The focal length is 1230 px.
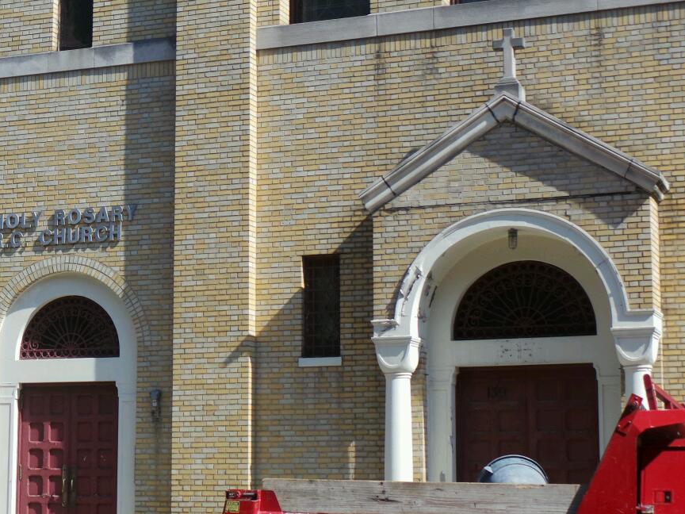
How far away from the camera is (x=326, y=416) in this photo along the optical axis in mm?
15353

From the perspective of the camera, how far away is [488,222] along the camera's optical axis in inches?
559

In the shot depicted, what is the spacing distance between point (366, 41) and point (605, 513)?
8.43 meters

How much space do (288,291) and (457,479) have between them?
3.18m

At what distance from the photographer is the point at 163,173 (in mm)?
16743

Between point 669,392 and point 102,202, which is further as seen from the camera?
point 102,202

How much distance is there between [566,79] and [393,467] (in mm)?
5164

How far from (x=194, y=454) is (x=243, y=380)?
44.2 inches

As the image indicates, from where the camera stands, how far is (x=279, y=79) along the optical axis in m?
16.3

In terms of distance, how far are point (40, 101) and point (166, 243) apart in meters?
2.92

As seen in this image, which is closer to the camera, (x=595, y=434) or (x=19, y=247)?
(x=595, y=434)

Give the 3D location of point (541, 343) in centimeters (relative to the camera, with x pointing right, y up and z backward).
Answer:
(236, -103, -1472)

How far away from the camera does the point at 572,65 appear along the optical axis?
15.1 meters

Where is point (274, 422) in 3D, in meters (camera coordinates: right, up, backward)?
(-0.86, -2.09, -15.57)

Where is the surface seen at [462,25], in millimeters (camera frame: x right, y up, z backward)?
(1512, 2911, -15565)

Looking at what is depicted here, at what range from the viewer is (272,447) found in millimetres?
15511

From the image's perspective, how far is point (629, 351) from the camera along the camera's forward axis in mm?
13380

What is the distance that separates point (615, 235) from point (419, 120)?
310 cm

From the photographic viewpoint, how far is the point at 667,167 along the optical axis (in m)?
14.5

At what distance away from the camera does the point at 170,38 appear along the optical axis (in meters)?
16.9
